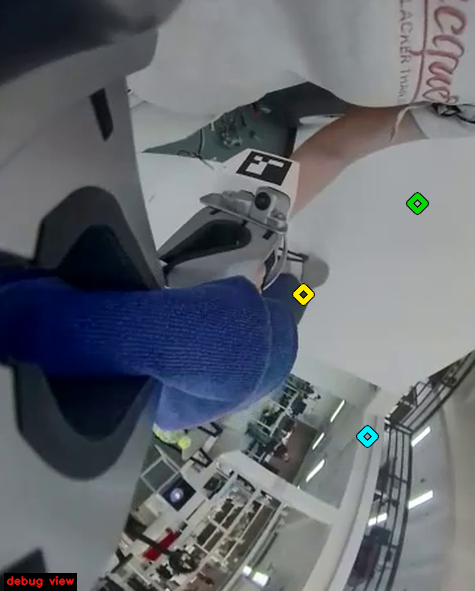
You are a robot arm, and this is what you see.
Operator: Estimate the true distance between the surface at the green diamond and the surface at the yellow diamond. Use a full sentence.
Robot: The real-world distance between the surface at the green diamond and the surface at the yellow diamond is approximately 1.20 metres.
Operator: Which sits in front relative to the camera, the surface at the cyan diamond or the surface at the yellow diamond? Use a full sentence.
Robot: When the surface at the cyan diamond and the surface at the yellow diamond are compared by distance to the camera, the closer is the surface at the yellow diamond.
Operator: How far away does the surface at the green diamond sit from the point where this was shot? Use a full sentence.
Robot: The depth of the surface at the green diamond is 1.16 metres.
